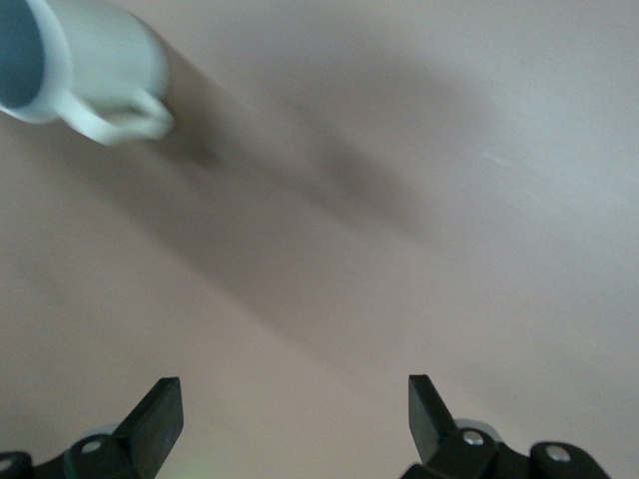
The distance from the camera to the cup located at 85,65 is 25.3 cm.
The range from the camera to the spot at 29,182 is 39.0 cm.
Measured from the camera, the spot at 379,200 is 29.4 cm away.
The spot at 121,267 is farther from the camera than the spot at 57,42 by 16.0 cm.
The depth at the spot at 382,51 is 25.9 cm.
Along the camera's viewing axis, the spot at 468,220 is 28.1 cm out.
Looking through the camera, the spot at 217,41 is about 28.9 cm away.
The spot at 379,200 and the cup located at 85,65 sit about 22.2 cm from each other.
